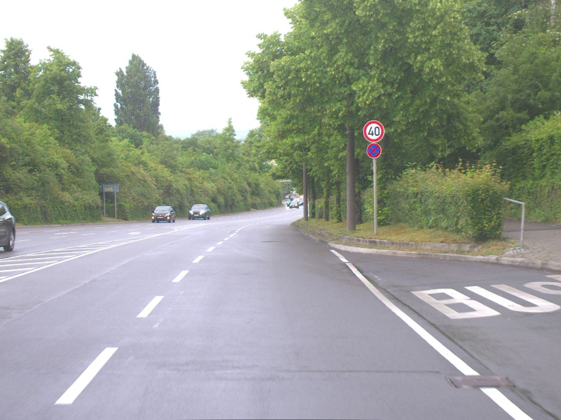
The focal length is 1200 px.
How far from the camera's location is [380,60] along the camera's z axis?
114 ft

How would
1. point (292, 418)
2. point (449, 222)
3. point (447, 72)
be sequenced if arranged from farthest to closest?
point (447, 72) > point (449, 222) > point (292, 418)

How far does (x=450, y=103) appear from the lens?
34.2 meters

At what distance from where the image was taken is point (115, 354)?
11.2m

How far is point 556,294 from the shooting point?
54.7 feet

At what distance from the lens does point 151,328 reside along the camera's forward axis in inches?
519

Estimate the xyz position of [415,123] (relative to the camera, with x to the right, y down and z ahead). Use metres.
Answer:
(3.84, -2.46, 34.16)

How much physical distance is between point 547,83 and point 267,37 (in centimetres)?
910

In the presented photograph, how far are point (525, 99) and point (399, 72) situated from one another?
5637mm

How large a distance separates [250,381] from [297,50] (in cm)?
2728

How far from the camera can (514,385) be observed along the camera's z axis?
31.4 feet

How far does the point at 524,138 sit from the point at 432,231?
7.41 m

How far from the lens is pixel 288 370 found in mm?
10205

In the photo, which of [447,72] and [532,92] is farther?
[532,92]

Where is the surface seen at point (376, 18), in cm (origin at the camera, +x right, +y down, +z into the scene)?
(268, -533, 3358)

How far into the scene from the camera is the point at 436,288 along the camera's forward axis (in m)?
18.8

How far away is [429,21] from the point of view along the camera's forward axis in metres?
33.6

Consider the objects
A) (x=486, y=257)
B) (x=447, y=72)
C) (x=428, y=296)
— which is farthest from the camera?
(x=447, y=72)

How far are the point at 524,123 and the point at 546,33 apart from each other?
3847 mm

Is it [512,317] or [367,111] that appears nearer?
[512,317]

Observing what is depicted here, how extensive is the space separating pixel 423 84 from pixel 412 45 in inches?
49.8

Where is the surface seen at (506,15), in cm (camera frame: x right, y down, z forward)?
(812, -693, 4311)

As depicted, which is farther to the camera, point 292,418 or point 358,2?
point 358,2
